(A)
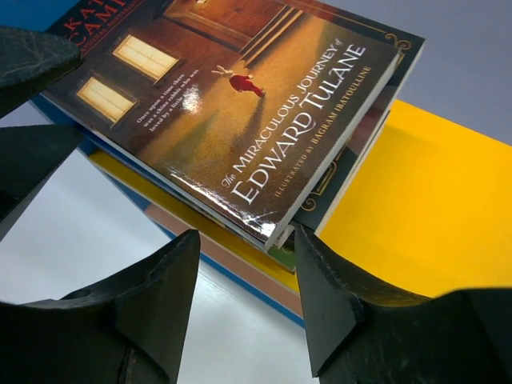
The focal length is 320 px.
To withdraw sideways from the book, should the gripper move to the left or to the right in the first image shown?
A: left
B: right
B
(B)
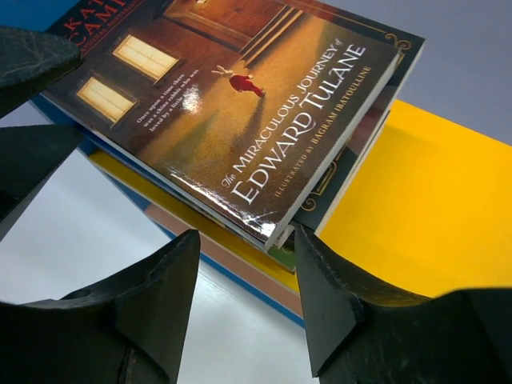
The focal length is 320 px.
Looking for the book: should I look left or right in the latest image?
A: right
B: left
B
